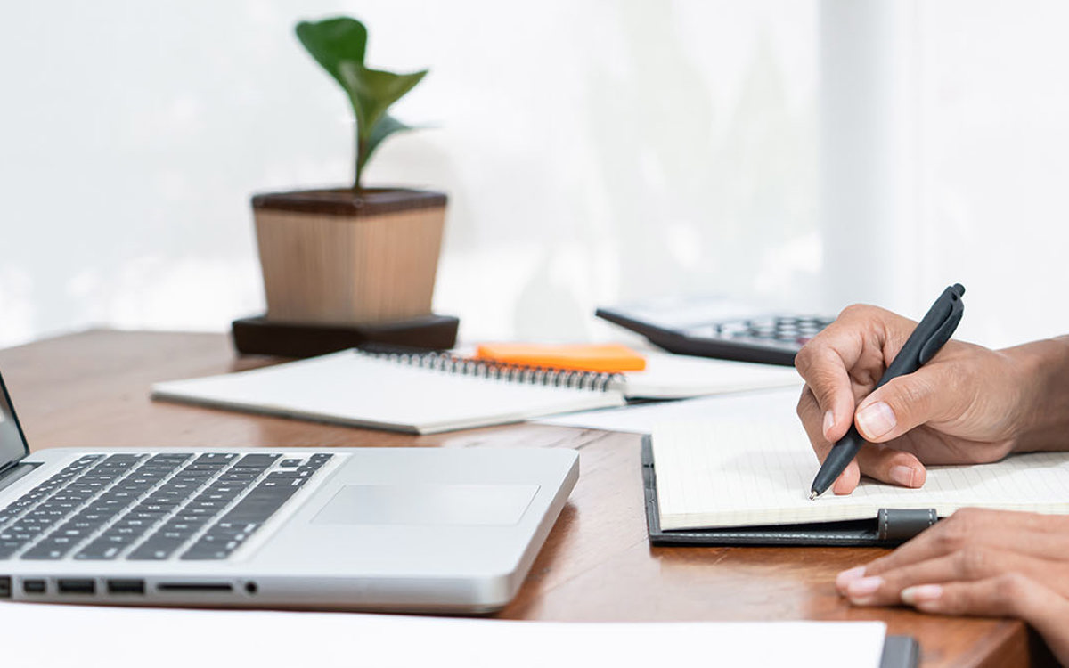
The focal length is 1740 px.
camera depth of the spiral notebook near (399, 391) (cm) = 92
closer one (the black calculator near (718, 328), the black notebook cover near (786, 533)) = black notebook cover
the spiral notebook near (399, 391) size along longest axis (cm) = 25
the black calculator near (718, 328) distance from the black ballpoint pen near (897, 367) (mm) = 331
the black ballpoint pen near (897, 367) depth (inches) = 28
